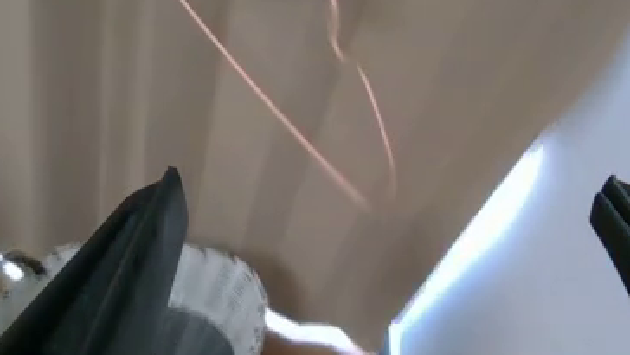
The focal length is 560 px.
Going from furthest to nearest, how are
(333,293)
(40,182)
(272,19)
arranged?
(333,293), (40,182), (272,19)

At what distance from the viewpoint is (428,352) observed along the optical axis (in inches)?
41.67

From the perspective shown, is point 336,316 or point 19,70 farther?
point 336,316

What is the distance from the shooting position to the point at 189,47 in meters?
0.728

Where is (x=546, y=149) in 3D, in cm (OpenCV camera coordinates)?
(35.4, -4.2, 84.3)

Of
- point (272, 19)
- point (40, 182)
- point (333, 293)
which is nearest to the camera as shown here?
point (272, 19)

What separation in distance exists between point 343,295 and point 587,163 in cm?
55.2

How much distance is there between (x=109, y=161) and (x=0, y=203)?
213 mm

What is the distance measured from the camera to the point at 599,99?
766mm

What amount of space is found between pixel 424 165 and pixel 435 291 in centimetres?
33.1

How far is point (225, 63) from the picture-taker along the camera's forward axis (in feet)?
2.433

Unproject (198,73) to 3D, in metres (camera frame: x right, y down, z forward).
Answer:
(-0.149, -0.133, 0.755)

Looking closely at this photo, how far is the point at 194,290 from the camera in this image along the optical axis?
2.793 ft

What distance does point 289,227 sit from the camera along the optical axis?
97.9 centimetres

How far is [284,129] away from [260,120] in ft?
0.120

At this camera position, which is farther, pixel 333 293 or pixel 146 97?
pixel 333 293

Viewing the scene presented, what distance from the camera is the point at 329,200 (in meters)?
0.927

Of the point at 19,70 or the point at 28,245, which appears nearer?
the point at 19,70

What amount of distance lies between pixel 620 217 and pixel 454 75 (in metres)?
0.606

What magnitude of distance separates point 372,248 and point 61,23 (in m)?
0.603

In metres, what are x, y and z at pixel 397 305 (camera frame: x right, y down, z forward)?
(0.172, 0.266, 1.145)

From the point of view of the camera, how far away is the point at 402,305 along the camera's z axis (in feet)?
3.755

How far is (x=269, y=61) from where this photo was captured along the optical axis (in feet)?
2.433
